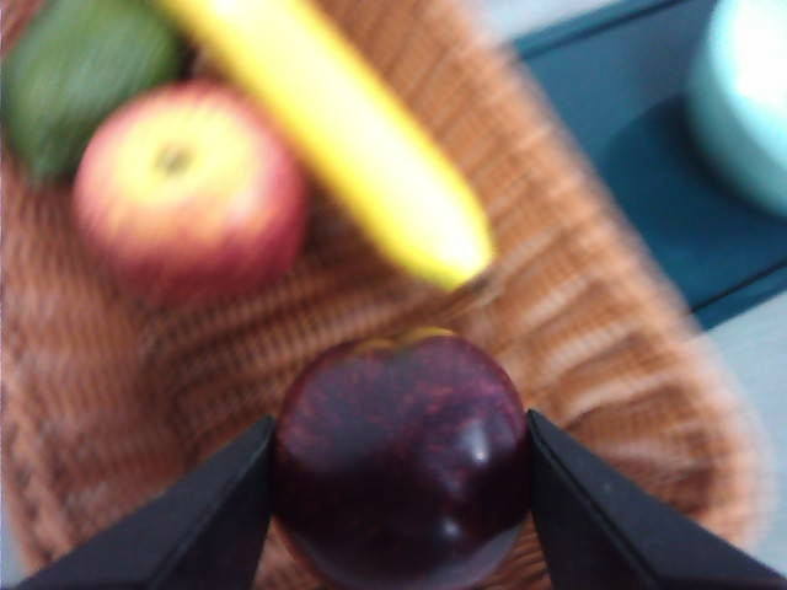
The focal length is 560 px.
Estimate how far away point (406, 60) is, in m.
0.232
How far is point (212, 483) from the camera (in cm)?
9.1
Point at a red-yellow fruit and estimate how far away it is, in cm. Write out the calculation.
Position in the image: (185, 191)
Edge pixels: (77, 222), (296, 159)
Apparent size = √((296 - 77)² + (222 - 159)²) = 228 px
Physical size ≈ 6.9 cm
Depth = focal length · physical size / apparent size = 560 · 6.9 / 228 = 16.9 cm
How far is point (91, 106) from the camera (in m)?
0.188
